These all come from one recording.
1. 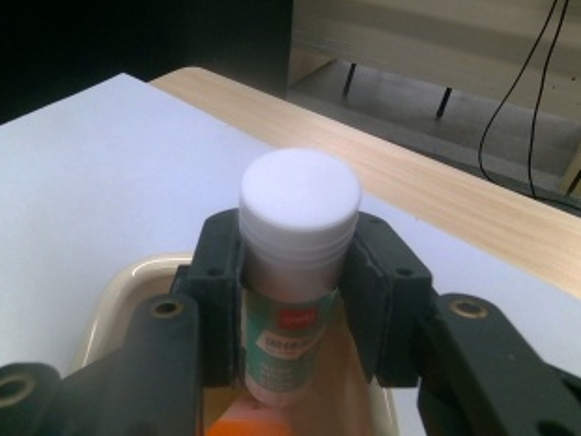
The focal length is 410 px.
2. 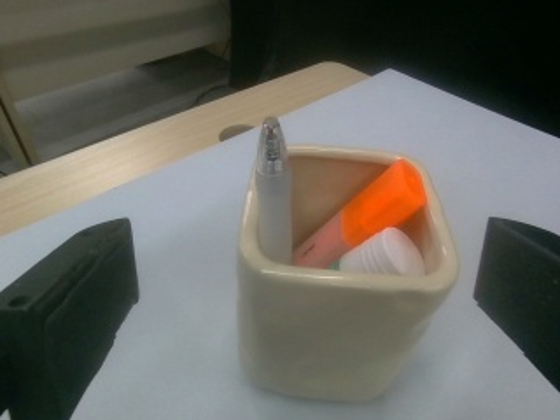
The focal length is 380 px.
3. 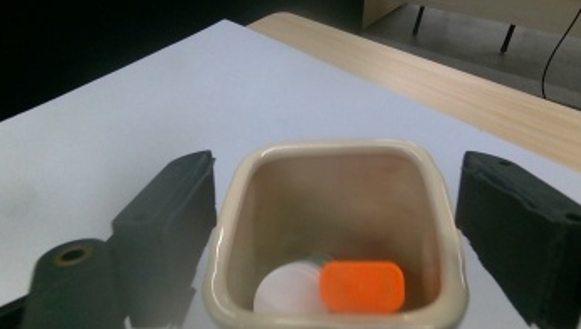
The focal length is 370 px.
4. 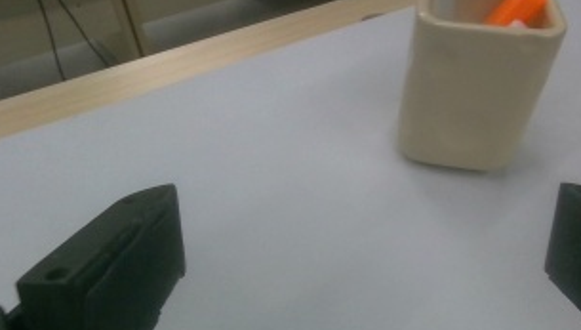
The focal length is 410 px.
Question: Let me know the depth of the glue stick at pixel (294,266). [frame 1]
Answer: 86 mm or so.

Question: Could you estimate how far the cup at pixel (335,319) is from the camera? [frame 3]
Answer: Somewhere near 101 mm.

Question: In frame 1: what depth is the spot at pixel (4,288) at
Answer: The depth is 249 mm.

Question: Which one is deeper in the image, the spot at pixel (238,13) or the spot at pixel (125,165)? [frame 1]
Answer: The spot at pixel (238,13).

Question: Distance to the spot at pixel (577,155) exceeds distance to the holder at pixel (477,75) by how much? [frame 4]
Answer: By about 64 mm.

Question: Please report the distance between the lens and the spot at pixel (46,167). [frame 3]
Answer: Somewhere near 347 mm.

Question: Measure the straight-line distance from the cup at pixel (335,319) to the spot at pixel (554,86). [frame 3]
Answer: I get 1579 mm.

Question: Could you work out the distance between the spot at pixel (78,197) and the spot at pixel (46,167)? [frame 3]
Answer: Roughly 66 mm in a straight line.

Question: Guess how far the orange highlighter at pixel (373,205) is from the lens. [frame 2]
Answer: It's 168 mm away.

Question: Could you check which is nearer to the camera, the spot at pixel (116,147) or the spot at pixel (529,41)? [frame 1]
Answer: The spot at pixel (116,147) is the nearer one.

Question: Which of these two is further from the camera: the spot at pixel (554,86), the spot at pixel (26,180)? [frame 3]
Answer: My answer is the spot at pixel (554,86).

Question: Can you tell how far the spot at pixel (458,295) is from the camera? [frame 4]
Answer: The camera is 219 mm from the spot at pixel (458,295).

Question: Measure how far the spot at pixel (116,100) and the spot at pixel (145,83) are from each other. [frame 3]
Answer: My estimate is 38 mm.

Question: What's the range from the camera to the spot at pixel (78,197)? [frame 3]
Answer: Maybe 312 mm.

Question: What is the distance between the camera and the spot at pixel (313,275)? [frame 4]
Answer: Close to 234 mm.

